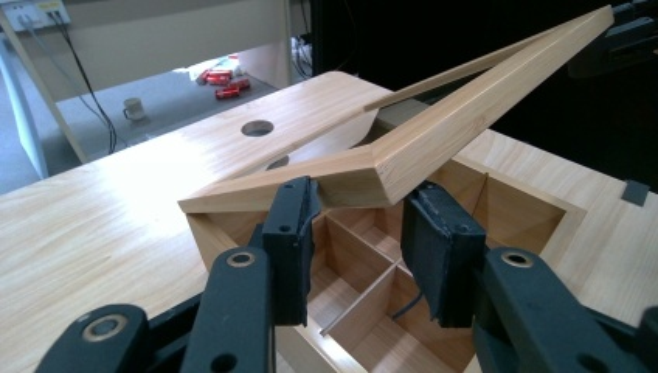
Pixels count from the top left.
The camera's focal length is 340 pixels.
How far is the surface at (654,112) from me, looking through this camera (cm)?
I'd estimate 73.2 centimetres.
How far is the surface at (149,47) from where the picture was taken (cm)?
It's 148.6 centimetres away.
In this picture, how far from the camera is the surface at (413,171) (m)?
The camera is 0.094 metres from the surface at (413,171).
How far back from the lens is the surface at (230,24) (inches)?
Depth: 67.1 inches.
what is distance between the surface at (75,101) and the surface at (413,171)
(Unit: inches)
It's about 99.3 inches.
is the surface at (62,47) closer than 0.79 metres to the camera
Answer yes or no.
no
